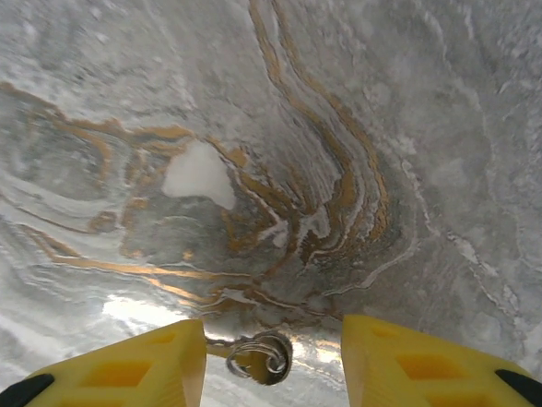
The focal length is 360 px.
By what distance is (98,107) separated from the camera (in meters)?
0.103

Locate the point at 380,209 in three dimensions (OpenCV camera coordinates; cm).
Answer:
(3.0, 0.2, 10.0)

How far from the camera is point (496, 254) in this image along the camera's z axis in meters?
0.098

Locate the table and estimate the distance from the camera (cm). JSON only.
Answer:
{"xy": [250, 114], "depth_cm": 9.9}

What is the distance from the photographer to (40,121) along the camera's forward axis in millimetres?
106

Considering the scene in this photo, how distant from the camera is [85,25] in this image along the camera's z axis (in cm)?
10.0

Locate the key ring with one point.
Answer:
(261, 356)

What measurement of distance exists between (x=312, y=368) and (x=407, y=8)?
10.4 centimetres

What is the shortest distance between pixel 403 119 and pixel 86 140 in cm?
9.0

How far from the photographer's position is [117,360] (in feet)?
0.235

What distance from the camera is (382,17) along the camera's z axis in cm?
9.2

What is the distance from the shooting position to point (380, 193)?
9.9 cm

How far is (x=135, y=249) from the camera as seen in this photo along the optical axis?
0.358ft

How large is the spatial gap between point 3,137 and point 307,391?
0.121 m

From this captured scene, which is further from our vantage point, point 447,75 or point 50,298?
point 50,298

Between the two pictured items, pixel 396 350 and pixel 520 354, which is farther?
pixel 520 354

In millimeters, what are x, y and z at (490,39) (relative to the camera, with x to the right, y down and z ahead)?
(56, -42, 90)

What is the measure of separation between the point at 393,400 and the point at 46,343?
0.111 metres

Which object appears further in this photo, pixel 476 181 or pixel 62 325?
pixel 62 325
